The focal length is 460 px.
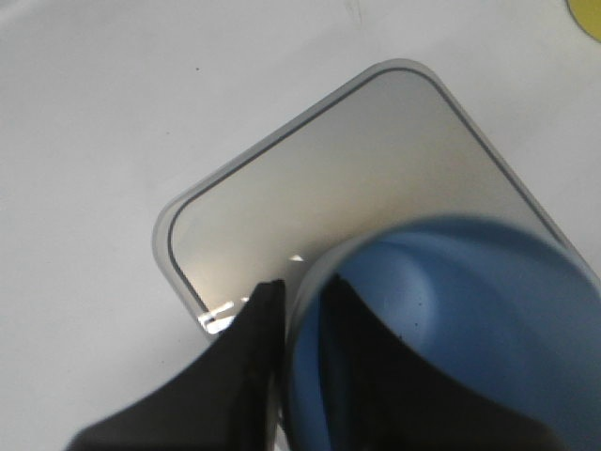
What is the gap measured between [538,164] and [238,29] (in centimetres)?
16.9

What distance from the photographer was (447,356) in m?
0.178

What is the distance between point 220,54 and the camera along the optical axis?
23.9 cm

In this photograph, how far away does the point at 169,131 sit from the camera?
9.09 inches

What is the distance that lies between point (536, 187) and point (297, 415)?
0.564ft

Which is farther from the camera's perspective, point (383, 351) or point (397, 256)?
point (397, 256)

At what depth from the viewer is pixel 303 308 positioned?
0.148 meters

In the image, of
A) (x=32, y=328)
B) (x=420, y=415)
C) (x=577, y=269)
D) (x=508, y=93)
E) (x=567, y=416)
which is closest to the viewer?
(x=420, y=415)

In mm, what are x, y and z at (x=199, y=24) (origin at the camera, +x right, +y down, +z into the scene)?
(-53, -94, 242)

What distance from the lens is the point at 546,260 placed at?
0.621 feet

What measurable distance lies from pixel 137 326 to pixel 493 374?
0.154m

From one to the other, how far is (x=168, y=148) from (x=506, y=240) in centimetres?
16.1

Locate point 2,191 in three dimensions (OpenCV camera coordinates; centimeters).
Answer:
(-14.4, -0.7, 22.4)

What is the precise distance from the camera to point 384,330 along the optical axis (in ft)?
0.302

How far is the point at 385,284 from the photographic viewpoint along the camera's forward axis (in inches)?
7.37

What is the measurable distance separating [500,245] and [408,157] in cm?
5.1

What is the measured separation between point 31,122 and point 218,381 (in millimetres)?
211

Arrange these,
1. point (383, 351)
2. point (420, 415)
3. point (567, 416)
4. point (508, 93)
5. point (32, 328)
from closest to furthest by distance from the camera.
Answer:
point (420, 415), point (383, 351), point (567, 416), point (32, 328), point (508, 93)

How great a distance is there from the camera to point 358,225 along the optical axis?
0.189 meters

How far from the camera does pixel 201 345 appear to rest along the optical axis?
21.4 centimetres

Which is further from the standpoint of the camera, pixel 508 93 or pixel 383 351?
pixel 508 93

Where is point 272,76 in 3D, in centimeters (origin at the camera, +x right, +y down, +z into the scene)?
(-1.5, -6.6, 23.8)

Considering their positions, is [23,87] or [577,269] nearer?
[577,269]
